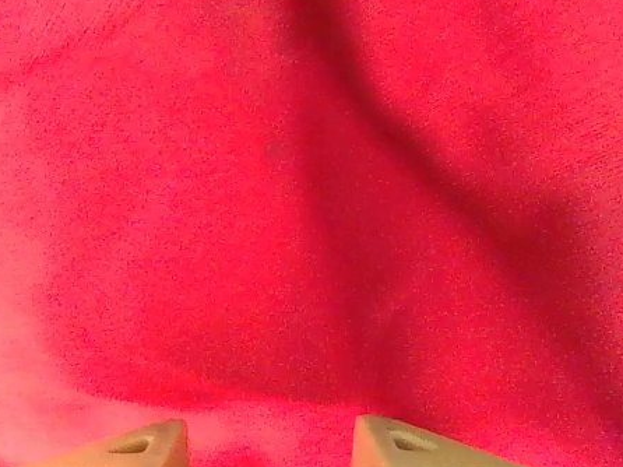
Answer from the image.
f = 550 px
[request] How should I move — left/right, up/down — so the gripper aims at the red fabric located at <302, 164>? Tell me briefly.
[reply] About 0.005 m right and 0.043 m up.
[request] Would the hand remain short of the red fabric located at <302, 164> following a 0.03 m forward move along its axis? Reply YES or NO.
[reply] NO
